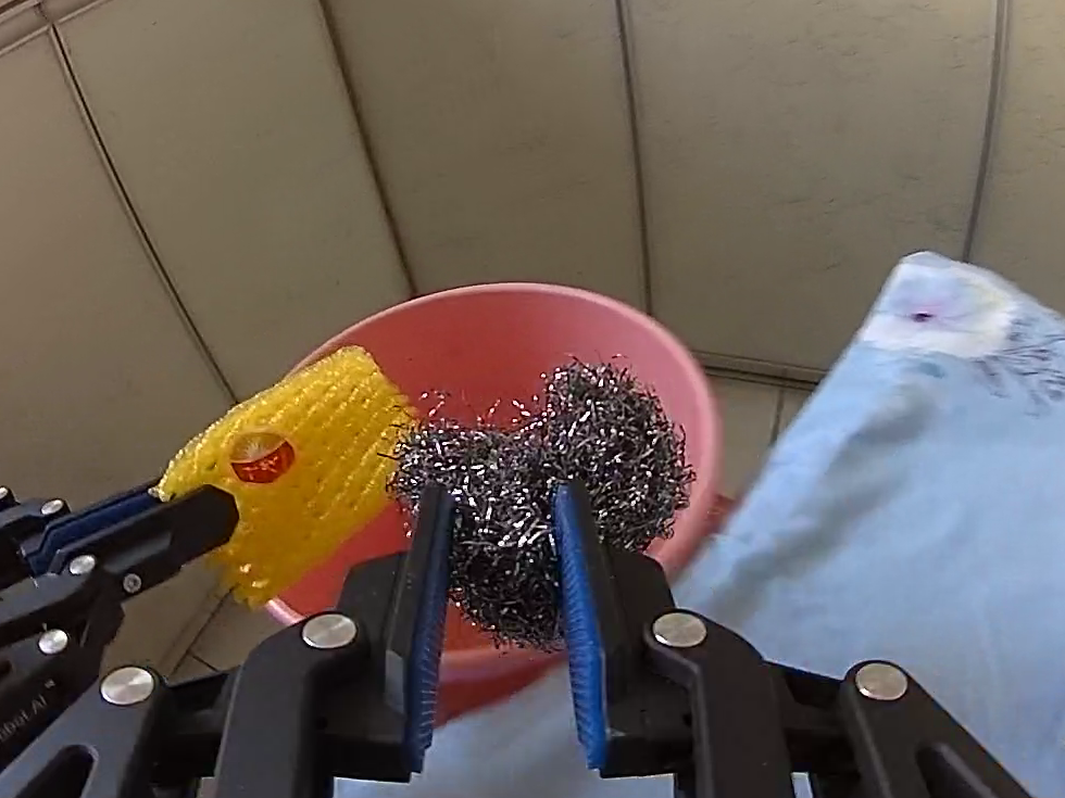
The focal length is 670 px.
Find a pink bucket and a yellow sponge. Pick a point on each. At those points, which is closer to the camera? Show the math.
Pink bucket: at (489, 343), depth ≈ 38.6 cm
Yellow sponge: at (302, 456), depth ≈ 17.8 cm
Depths: 17.8 < 38.6
Answer: yellow sponge
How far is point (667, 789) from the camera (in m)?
0.169
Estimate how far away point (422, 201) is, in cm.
92.2
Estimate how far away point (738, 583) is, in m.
0.213
